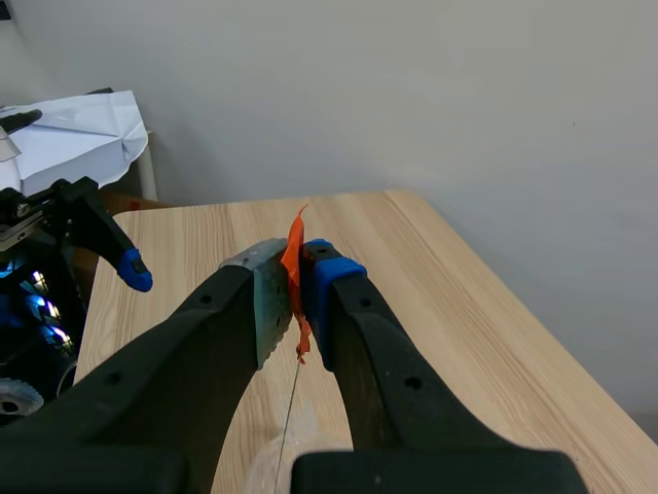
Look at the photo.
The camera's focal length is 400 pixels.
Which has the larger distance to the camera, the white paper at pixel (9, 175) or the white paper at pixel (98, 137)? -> Of the white paper at pixel (9, 175) and the white paper at pixel (98, 137), the one farther from the camera is the white paper at pixel (98, 137).
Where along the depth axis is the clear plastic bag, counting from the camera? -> The camera sees the clear plastic bag at a depth of 16.2 inches.
